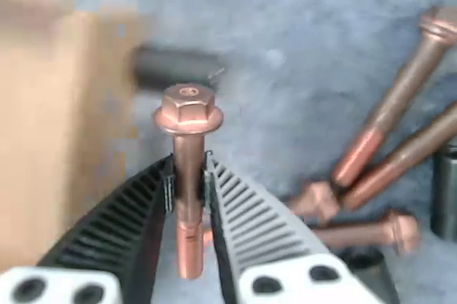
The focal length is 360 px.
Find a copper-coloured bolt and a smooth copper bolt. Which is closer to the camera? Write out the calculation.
Copper-coloured bolt: pixel (438, 23), depth ≈ 11.2 cm
Smooth copper bolt: pixel (397, 230), depth ≈ 13.7 cm
Depths: 11.2 < 13.7
Answer: copper-coloured bolt
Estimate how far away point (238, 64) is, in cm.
14.1
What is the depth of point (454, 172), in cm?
12.5
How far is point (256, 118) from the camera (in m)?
0.146
